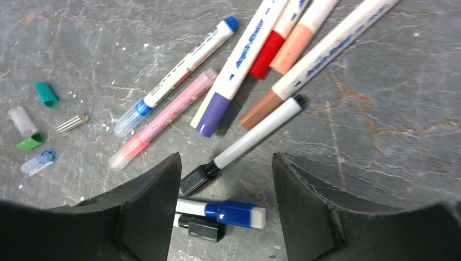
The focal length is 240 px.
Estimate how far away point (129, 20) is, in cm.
21.4
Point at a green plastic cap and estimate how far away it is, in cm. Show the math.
Location: (47, 95)
Endpoints: (38, 82), (54, 106)
Apparent size = √((54 - 38)² + (106 - 82)²) = 29 px
Real size ≈ 3.1 cm
Distance = focal length × real size / apparent size = 240 × 3.1 / 29 = 25.7 cm
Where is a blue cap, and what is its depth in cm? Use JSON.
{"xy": [231, 21], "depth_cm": 16.4}
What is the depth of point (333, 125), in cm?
14.2
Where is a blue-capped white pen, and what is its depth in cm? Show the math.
Location: (234, 213)
Endpoints: (219, 223), (222, 201)
Apparent size = √((222 - 219)² + (223 - 201)²) = 22 px
Real size ≈ 1.4 cm
Distance = focal length × real size / apparent size = 240 × 1.4 / 22 = 15.3 cm
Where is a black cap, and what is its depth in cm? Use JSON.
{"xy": [205, 229], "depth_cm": 15.8}
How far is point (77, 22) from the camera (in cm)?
24.4
